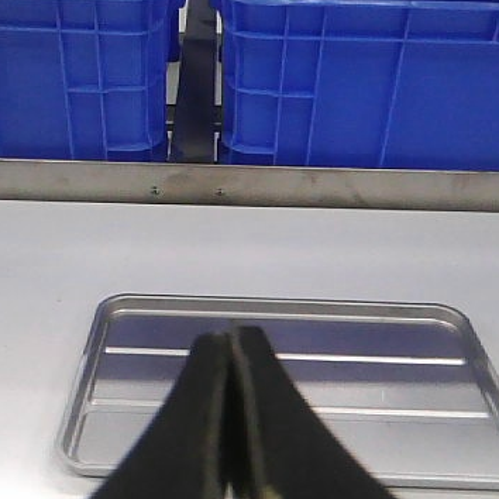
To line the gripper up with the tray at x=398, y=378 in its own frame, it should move 10.0 centimetres to the right and 17.0 centimetres down.
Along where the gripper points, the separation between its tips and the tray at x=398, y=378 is 24.2 centimetres.
